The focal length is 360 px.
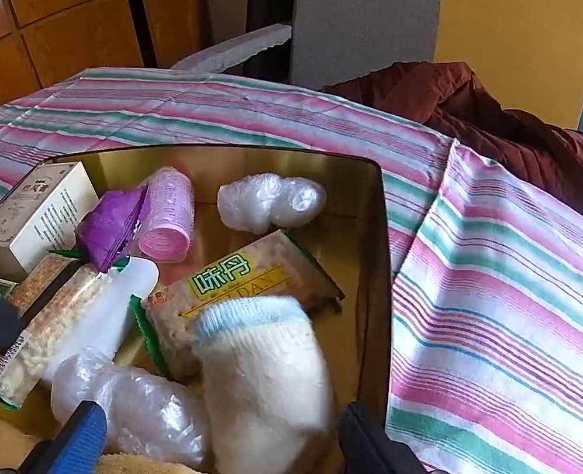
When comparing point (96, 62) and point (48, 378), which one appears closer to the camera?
point (48, 378)

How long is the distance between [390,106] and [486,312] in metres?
0.341

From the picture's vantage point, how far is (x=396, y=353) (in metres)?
0.185

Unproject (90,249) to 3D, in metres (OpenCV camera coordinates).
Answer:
(-0.108, 0.004, 0.173)

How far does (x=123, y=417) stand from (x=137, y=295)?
0.083 m

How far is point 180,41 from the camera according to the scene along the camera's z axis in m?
1.109

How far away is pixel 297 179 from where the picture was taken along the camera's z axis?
226 mm

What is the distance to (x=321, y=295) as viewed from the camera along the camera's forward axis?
0.192 m

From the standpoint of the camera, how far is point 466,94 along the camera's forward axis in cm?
46.1

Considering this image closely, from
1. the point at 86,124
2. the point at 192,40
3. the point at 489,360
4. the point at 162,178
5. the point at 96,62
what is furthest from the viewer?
the point at 192,40

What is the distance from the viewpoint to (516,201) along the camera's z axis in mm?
294

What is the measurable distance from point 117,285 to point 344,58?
2.791 feet

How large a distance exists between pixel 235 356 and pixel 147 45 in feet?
3.929

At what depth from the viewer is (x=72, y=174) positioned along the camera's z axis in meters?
0.231

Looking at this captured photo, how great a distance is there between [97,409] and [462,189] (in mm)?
325

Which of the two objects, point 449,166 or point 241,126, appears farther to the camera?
point 241,126

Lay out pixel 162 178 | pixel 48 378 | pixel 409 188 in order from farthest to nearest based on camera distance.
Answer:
1. pixel 409 188
2. pixel 162 178
3. pixel 48 378

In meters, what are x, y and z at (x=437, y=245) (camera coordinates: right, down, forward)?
(0.107, 0.002, 0.247)

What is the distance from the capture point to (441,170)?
312 mm

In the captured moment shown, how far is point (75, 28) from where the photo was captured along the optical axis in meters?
0.752

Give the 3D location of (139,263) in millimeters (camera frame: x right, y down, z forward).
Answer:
(-90, 14, 201)

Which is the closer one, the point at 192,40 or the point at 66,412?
the point at 66,412

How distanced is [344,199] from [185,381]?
0.150 meters
